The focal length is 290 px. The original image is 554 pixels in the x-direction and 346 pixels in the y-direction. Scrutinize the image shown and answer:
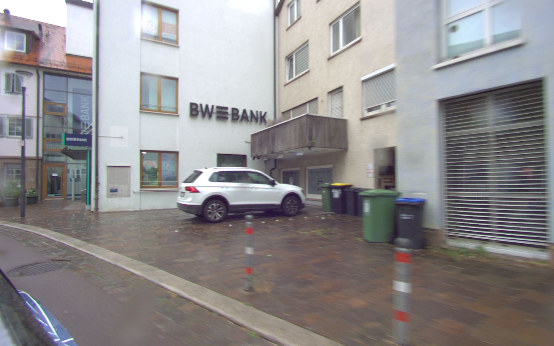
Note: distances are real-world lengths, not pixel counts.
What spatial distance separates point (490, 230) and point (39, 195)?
2211 cm

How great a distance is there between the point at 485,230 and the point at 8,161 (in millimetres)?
22734

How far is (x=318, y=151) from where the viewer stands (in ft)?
37.2

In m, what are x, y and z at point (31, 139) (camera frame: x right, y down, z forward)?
(-14.70, -1.93, 17.57)

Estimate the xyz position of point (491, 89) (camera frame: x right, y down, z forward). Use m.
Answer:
(3.87, -1.42, 5.10)

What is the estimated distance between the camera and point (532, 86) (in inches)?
192

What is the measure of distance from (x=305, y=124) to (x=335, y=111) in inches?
88.1

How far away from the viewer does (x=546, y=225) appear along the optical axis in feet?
14.9

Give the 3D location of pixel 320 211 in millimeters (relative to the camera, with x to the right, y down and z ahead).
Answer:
(1828, 1450, 10972)

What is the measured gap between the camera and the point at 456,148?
5483mm

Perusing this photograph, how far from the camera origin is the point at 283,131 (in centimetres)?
1124

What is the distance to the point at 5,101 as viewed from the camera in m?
17.0

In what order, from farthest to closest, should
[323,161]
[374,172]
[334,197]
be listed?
[323,161] → [334,197] → [374,172]

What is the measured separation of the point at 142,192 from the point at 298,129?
7.16 metres

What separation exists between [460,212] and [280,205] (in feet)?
17.4

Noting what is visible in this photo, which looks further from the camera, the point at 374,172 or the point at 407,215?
the point at 374,172

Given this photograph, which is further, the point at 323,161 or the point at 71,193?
the point at 71,193

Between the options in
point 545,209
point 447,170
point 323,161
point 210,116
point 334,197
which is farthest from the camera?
point 210,116

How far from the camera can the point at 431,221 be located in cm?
558

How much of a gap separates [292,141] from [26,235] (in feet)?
26.7

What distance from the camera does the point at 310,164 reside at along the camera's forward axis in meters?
12.9

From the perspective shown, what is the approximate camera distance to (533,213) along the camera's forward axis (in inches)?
181

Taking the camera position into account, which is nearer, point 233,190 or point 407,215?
point 407,215
